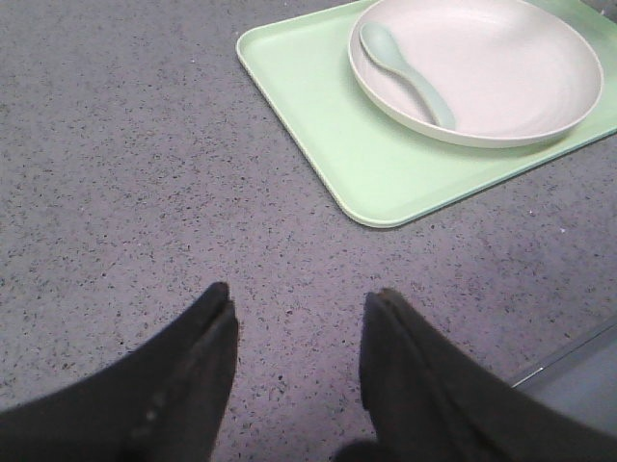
Does the camera see the surface at (388, 352) from a shorter distance than the surface at (178, 441)? Reply YES or NO.
NO.
What's the distance from my viewpoint to the surface at (33, 308) (cm)? Number only.
30.5
Compare the depth of the surface at (332, 119) and the surface at (377, 328); which is closer to the camera?
surface at (377, 328)
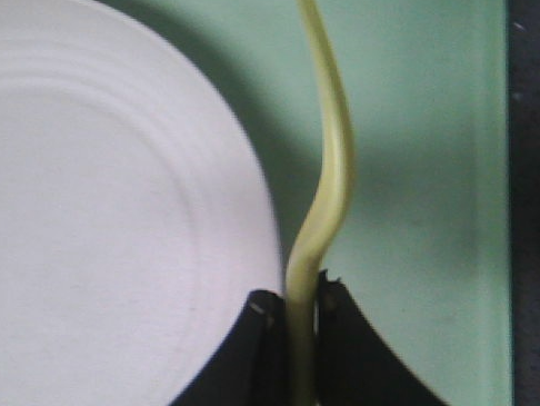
Does the camera see the surface at (78, 45) from a shorter distance than the surface at (192, 382)? Reply YES or NO.
NO.
What's the distance from my viewpoint to the surface at (507, 362) (cm)? Number only.
20.6
